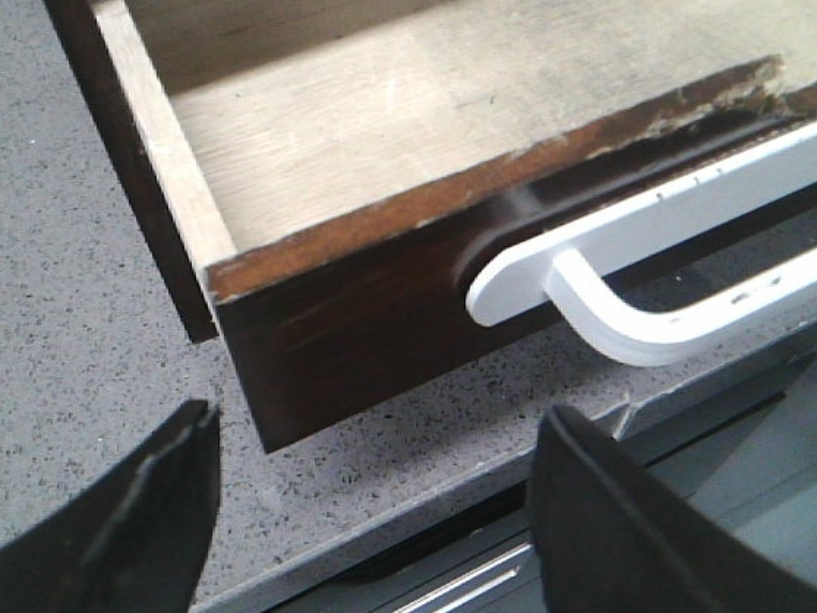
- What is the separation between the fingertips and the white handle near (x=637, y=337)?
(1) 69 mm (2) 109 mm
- (1)
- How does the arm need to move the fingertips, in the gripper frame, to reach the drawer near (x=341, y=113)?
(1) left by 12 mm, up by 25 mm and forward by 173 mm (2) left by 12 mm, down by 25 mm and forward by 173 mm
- (1)
